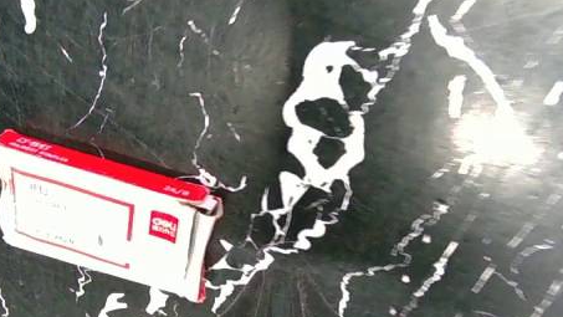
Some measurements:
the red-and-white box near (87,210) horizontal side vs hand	Left.
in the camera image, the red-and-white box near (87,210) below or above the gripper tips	Above.
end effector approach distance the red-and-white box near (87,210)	0.021 meters.
